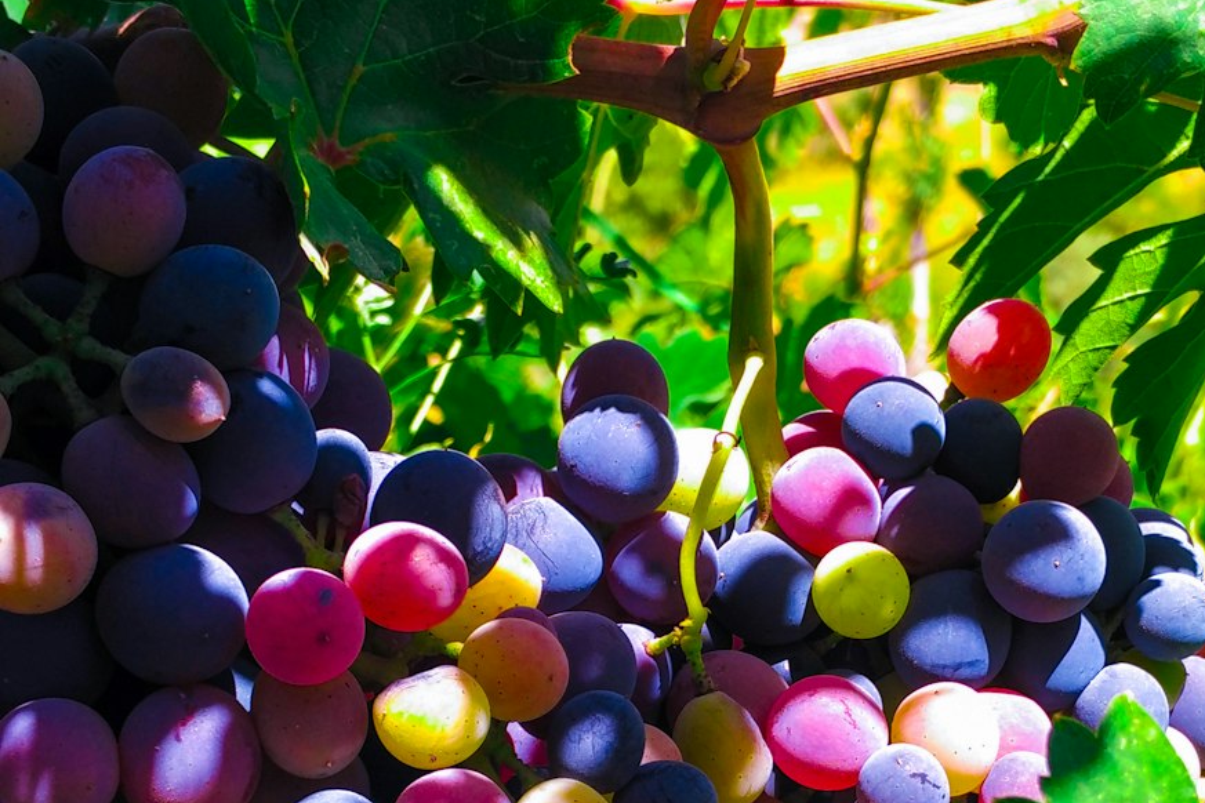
depth from camera for the vine stem @ column 754, row 316 From the viewpoint of this photo, the vine stem @ column 754, row 316 is 32.5 cm away.
